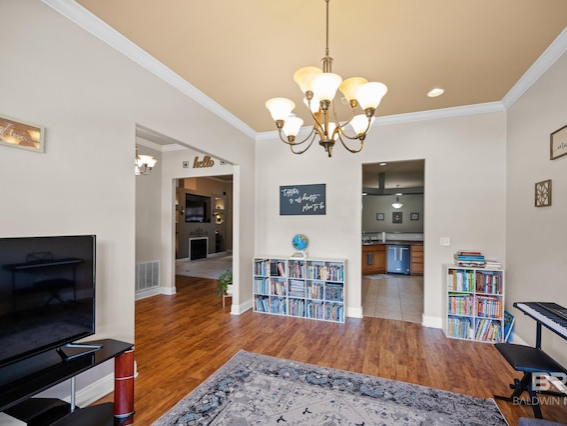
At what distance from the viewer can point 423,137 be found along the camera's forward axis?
11.8ft

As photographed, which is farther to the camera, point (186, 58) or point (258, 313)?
point (258, 313)

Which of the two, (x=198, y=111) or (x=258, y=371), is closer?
(x=258, y=371)

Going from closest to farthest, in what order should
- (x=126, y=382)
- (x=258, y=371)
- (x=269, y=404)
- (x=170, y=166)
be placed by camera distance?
1. (x=126, y=382)
2. (x=269, y=404)
3. (x=258, y=371)
4. (x=170, y=166)

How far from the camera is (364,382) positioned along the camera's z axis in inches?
88.3

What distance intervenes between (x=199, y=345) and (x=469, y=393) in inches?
105

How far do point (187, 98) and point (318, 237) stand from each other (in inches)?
104

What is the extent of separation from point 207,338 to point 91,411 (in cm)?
159

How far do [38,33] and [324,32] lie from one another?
6.52ft

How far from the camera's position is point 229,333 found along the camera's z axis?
331 centimetres

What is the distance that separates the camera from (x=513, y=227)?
2.96 meters

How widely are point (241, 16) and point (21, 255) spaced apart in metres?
2.11

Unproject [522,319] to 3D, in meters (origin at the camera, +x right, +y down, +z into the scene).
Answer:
(2.64, 1.17, 2.74)

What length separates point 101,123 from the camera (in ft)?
6.91

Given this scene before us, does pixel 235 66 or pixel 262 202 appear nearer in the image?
pixel 235 66

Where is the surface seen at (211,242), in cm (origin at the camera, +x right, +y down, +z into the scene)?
(-287, 118, 1039)

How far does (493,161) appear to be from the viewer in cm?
326

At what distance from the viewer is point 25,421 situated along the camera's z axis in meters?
1.46

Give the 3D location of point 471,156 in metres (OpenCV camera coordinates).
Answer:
(2.54, -0.76, 3.36)

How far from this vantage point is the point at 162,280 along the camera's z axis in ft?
17.1

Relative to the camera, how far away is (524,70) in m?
2.50

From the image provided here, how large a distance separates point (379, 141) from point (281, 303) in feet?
9.53

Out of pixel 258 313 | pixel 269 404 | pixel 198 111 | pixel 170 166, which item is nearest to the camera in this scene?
pixel 269 404
